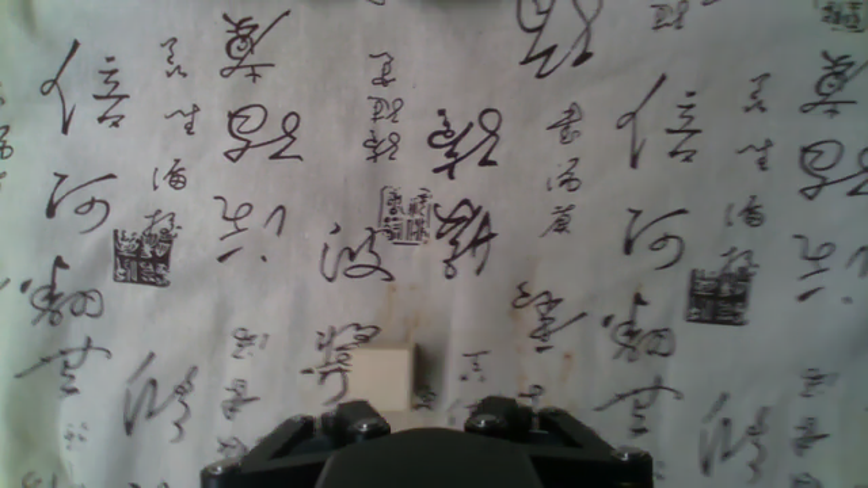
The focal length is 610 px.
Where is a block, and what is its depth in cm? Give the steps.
Position in the image: (381, 373)
Opposite edges: (348, 375), (411, 378)
Apparent size = sqrt((411 - 348)**2 + (378 - 375)**2) = 63 px
Physical size ~ 3.3 cm
Depth = focal length * physical size / apparent size = 610 * 3.3 / 63 = 32.0 cm
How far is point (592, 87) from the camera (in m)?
0.33
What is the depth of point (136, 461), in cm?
32.5
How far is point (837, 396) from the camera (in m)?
0.33
